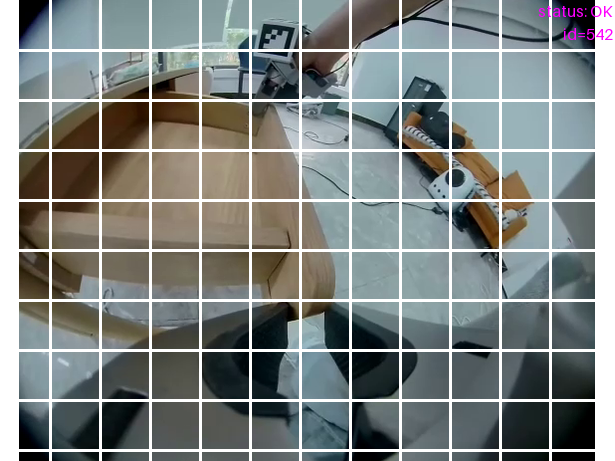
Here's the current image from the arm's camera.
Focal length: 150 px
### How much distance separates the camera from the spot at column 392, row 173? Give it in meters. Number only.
1.13

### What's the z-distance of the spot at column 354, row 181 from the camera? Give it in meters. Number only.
0.87

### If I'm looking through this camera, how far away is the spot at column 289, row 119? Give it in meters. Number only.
1.28

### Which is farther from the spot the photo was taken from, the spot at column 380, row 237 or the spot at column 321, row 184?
spot at column 321, row 184

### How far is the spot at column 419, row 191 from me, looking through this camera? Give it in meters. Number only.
1.11

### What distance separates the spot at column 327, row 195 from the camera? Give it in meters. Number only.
0.73

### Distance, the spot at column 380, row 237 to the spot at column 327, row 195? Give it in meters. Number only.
0.32

